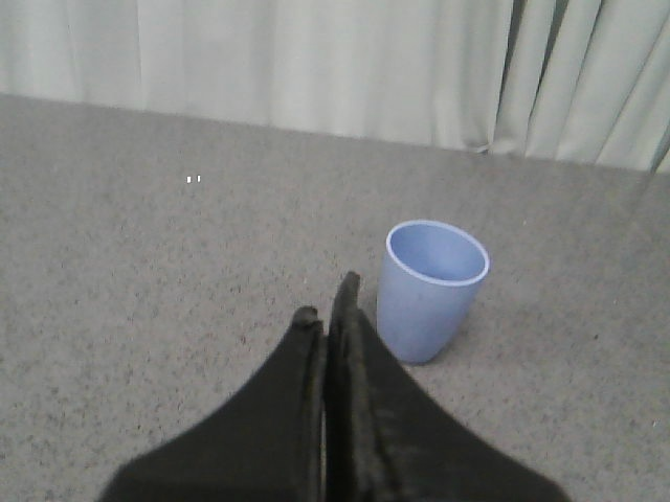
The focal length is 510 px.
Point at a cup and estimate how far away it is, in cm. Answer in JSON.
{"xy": [436, 266], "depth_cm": 43.8}
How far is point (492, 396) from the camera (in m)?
0.418
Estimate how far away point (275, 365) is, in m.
0.093
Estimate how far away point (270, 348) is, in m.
0.425
